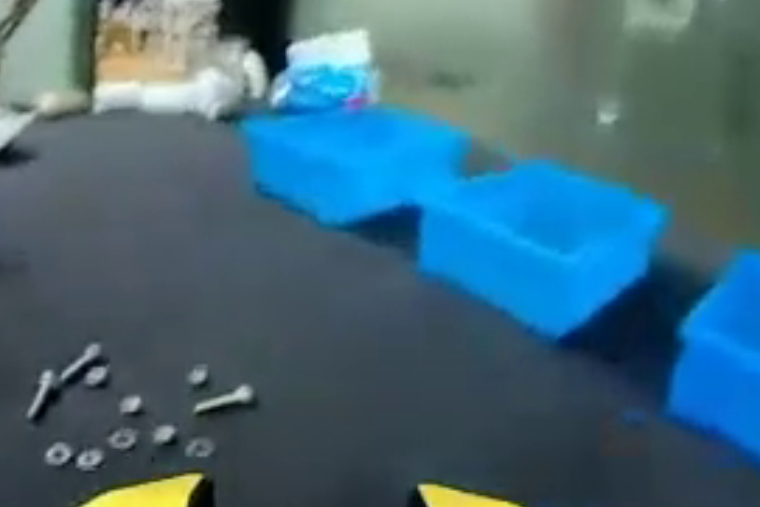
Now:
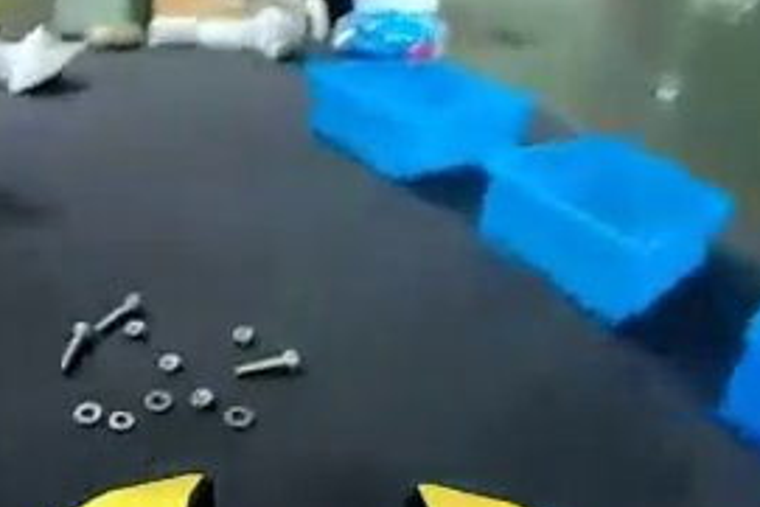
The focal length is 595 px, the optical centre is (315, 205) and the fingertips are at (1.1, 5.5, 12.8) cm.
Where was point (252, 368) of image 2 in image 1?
[209, 405]
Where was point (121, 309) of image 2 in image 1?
[84, 358]
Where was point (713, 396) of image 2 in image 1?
[663, 396]
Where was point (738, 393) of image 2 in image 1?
[681, 388]
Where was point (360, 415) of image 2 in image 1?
[316, 441]
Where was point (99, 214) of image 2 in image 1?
[60, 271]
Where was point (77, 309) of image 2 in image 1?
[42, 360]
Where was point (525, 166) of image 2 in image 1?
[461, 199]
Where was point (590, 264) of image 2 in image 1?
[529, 284]
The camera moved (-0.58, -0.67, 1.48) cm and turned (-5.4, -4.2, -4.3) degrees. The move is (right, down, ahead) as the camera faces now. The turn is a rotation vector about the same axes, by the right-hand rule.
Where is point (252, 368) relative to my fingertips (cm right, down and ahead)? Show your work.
In image 1: (209, 405)
Lens distortion: too large to triangulate
Depth by eye ≈ 22.5 cm
Right of the camera ≈ -2.4 cm
Down from the camera ≈ 6.4 cm
From the fingertips = (right, down, depth) - fingertips = (-2.4, 6.4, 22.5) - (1.1, 5.5, 12.8) = (-3.5, 0.9, 9.7) cm
Between the fingers? no
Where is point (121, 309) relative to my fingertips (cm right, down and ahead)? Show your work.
In image 1: (84, 358)
Lens distortion: too large to triangulate
Depth by eye ≈ 24.3 cm
Right of the camera ≈ -8.3 cm
Down from the camera ≈ 4.5 cm
From the fingertips = (right, down, depth) - fingertips = (-8.3, 4.5, 24.3) - (1.1, 5.5, 12.8) = (-9.4, -1.0, 11.5) cm
Between the fingers? no
